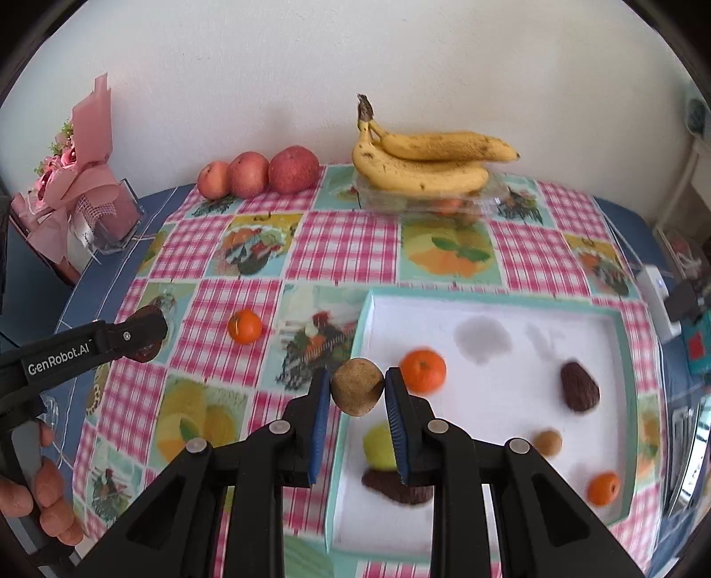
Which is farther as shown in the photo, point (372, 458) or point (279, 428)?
point (372, 458)

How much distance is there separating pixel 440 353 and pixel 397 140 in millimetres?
246

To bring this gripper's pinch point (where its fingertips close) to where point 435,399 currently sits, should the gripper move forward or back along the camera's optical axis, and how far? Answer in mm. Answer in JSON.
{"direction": "forward", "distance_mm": 85}

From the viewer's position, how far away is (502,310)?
239 millimetres

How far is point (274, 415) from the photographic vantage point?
0.738 ft

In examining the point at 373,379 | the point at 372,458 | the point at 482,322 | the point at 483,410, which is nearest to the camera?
the point at 373,379

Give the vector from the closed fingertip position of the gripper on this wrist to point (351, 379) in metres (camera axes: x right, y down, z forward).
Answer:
(-0.002, -0.005, -0.015)

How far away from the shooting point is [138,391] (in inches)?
9.60

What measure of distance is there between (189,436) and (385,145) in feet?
1.284

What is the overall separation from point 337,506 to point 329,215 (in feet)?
1.085

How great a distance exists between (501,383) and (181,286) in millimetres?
390

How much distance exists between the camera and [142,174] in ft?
1.475

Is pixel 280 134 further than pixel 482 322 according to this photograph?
Yes

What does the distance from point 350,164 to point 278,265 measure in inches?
9.16

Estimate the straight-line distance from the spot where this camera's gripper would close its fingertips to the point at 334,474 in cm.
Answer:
9.8

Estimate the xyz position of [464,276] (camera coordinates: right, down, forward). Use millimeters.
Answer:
(116, -30, 271)

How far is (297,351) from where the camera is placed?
257mm

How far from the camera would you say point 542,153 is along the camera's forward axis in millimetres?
325

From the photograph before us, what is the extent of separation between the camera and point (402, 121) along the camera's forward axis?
0.346 meters

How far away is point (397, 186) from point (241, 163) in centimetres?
25.1

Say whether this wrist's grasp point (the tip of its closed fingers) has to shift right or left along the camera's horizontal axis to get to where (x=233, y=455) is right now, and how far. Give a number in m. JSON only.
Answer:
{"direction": "left", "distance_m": 0.037}

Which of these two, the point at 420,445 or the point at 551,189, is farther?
the point at 551,189

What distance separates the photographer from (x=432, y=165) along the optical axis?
0.978ft

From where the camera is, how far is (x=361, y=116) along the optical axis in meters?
0.273

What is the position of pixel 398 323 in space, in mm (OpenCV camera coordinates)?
(42, 17, 254)

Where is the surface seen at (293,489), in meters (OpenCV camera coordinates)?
(-0.051, 0.156, 0.189)

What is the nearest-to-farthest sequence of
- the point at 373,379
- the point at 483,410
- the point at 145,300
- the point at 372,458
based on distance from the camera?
1. the point at 373,379
2. the point at 372,458
3. the point at 483,410
4. the point at 145,300
